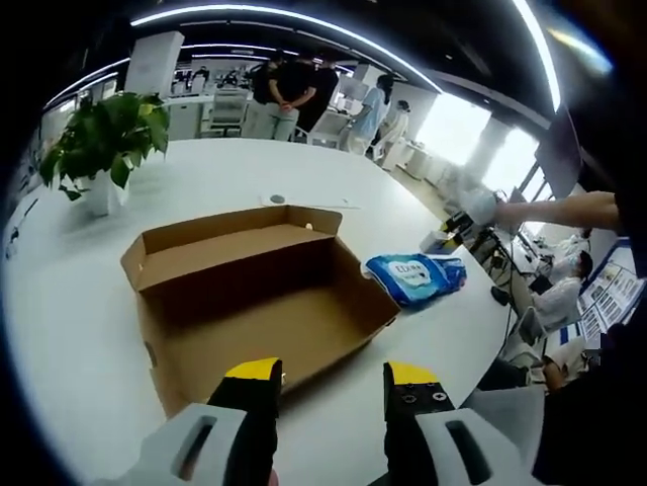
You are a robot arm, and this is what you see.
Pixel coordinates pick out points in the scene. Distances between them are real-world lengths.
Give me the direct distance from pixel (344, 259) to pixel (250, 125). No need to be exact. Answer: 8 ft
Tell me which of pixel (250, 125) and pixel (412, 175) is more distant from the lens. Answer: Pixel (412, 175)
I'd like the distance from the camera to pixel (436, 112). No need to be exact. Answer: 11 ft
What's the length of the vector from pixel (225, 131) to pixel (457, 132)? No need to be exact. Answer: 14 ft
